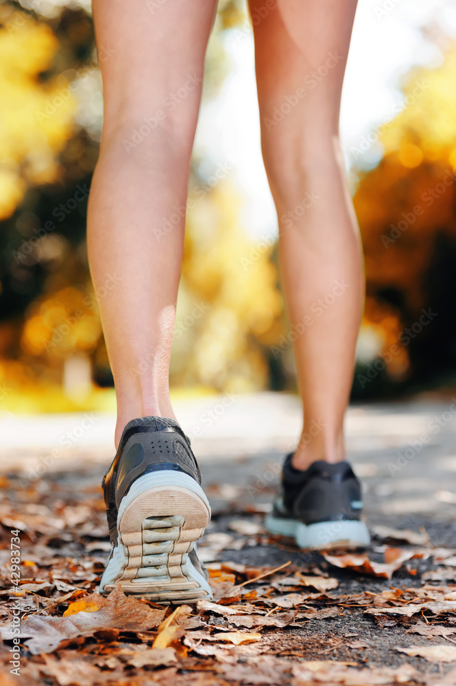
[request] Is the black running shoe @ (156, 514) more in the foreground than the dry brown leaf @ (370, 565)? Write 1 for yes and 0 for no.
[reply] 1
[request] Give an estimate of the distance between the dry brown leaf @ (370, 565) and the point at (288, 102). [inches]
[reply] I'd say 22.7 in.
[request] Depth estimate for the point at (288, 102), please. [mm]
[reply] 1252 mm, roughly.
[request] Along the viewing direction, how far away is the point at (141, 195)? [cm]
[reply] Its depth is about 101.2 cm.
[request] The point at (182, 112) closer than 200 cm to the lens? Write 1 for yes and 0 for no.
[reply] 1
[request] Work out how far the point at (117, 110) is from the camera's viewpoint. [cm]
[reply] Its depth is about 104.8 cm.
